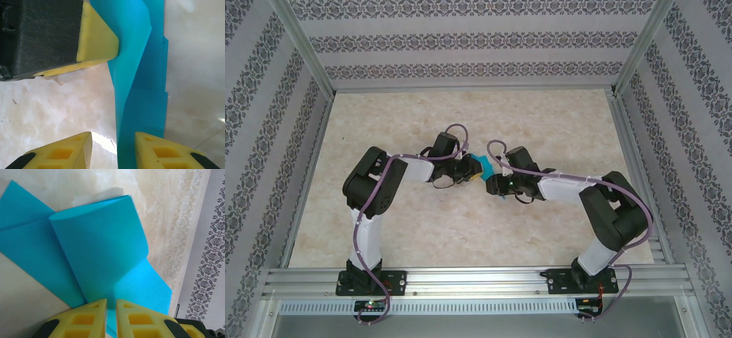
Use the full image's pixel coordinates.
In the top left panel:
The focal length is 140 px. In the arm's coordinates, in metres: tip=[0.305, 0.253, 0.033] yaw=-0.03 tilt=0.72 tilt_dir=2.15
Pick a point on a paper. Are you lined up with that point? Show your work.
Paper: pixel (140, 81)
Where the gripper would land if lowered straight down: (124, 132)
Error right in the picture ≈ 0.015 m
Error up in the picture ≈ 0.040 m
Picture right, in the arm's axes = (cos(yaw), sin(yaw)) = (cos(-0.03), sin(-0.03)) = (1.000, -0.030)
Picture up, in the arm's axes = (-sin(yaw), cos(yaw)) = (0.030, 1.000)
Move = error right × picture right + error up × picture up = 0.015 × (1.000, -0.030) + 0.040 × (0.030, 1.000) = (0.016, 0.040) m
Target = tip + move = (0.305, 0.253) + (0.016, 0.040) = (0.321, 0.293) m
Length of the move = √(0.016² + 0.040²) = 0.043 m
Lined up (within 0.02 m)? 0.043 ≥ 0.02, so no
